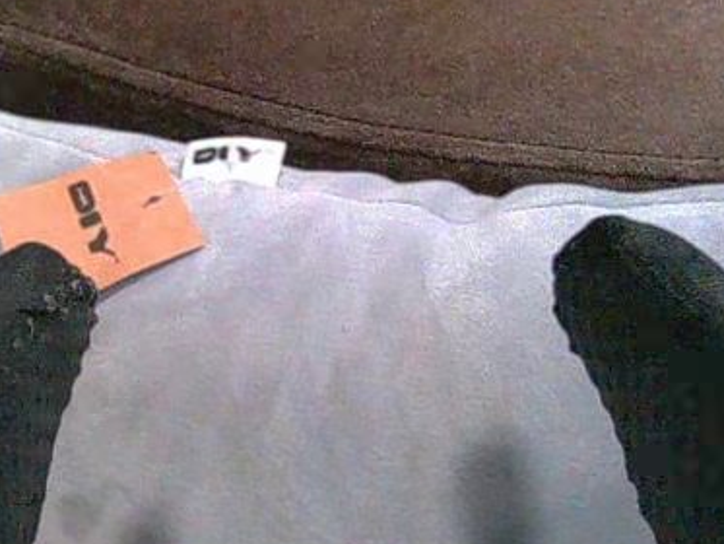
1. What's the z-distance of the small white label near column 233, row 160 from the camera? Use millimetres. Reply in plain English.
In camera coordinates, the small white label near column 233, row 160 has a depth of 224 millimetres.
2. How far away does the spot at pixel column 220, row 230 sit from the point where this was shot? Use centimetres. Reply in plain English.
The estimated depth of the spot at pixel column 220, row 230 from the camera is 21.0 centimetres.
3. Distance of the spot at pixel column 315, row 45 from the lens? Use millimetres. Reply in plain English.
The camera sees the spot at pixel column 315, row 45 at a depth of 248 millimetres.
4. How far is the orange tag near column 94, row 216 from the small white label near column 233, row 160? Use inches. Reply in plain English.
The distance separating the orange tag near column 94, row 216 and the small white label near column 233, row 160 is roughly 1.7 inches.
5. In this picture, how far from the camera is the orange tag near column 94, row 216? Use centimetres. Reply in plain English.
From where the picture was taken, the orange tag near column 94, row 216 is about 21.2 centimetres away.
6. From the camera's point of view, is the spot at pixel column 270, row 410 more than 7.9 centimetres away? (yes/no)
Yes.
